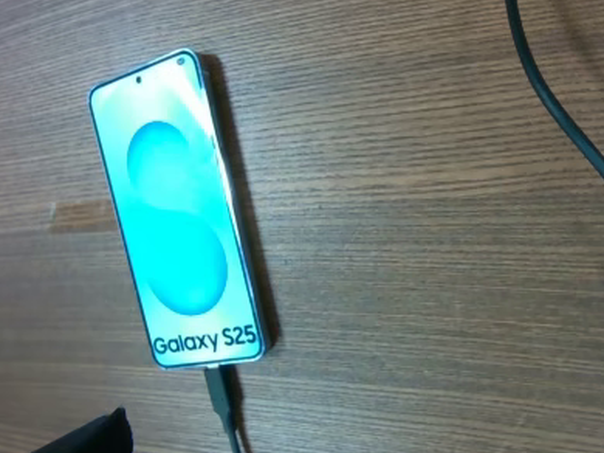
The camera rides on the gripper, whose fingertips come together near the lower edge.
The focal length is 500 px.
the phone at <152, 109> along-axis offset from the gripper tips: 17 centimetres.
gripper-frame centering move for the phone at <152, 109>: 11 centimetres left; 4 centimetres up.
